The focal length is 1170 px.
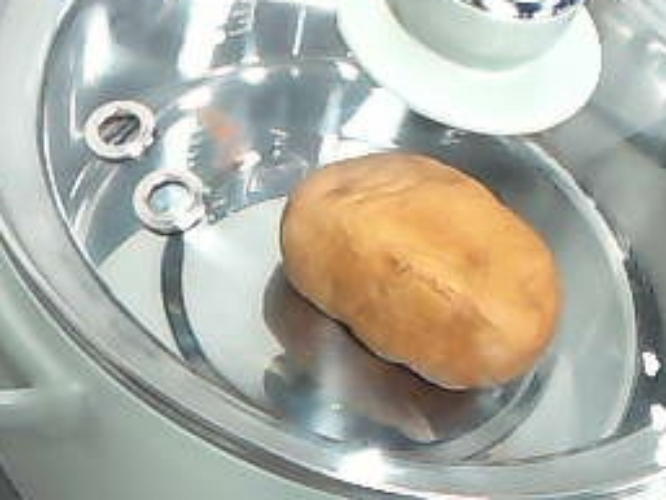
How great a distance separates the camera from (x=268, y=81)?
16.77 inches

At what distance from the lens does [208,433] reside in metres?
0.26

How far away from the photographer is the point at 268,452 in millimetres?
260

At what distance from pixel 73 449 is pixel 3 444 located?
5.5 centimetres

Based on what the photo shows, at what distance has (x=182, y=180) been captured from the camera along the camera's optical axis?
41.0 cm

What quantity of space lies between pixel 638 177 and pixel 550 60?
0.14 metres

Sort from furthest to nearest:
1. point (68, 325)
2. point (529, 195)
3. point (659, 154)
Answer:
point (529, 195) → point (659, 154) → point (68, 325)

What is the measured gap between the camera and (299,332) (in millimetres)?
401

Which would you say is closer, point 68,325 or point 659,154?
point 68,325

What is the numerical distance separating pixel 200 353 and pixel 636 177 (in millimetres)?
166

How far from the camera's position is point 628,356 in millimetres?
404

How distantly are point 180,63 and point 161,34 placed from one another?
0.047ft

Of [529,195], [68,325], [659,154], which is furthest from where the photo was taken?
[529,195]

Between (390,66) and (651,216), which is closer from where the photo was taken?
(390,66)

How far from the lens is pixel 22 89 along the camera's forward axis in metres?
0.31

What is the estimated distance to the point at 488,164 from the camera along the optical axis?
43.5cm

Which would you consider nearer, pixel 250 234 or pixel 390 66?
pixel 390 66

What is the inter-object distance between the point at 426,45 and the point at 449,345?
3.90 inches

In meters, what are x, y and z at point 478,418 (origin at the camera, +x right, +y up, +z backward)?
(0.048, -0.056, -0.385)

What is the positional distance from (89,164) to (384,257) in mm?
96

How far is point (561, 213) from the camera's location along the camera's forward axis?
0.44 meters

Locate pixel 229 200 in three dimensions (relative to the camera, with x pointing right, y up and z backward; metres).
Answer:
(-0.036, 0.017, -0.421)

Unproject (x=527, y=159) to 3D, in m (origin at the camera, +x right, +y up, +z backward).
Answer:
(0.074, 0.035, -0.447)
